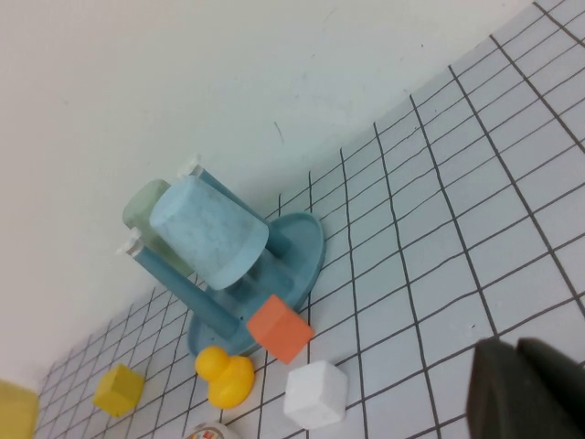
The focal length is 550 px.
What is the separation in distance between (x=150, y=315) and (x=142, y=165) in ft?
0.60

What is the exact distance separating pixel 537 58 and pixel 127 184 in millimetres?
440

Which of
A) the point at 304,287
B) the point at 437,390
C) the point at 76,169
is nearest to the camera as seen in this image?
the point at 437,390

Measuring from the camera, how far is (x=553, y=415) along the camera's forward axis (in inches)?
3.34

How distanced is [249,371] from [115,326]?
13.92 inches

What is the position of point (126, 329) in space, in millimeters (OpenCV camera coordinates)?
(-198, 130, 694)

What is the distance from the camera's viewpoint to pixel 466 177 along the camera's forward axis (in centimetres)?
41.0

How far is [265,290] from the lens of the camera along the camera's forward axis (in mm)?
481

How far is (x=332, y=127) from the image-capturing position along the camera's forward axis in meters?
0.57

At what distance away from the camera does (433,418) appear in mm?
299

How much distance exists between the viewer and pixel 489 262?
343 millimetres

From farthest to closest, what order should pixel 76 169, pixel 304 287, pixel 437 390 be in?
1. pixel 76 169
2. pixel 304 287
3. pixel 437 390

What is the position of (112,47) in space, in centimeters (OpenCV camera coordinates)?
(-16.8, -17.5, 54.3)

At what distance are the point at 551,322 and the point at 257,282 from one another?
0.26m

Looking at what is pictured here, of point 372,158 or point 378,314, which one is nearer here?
point 378,314

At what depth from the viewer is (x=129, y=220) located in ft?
1.70

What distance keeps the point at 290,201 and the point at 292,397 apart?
0.27 m

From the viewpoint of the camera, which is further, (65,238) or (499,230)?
(65,238)

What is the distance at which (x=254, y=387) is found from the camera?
0.42m

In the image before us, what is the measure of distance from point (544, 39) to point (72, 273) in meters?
0.61

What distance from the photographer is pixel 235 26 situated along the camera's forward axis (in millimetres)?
522

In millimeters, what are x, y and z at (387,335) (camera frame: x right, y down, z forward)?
(67, 72, 362)
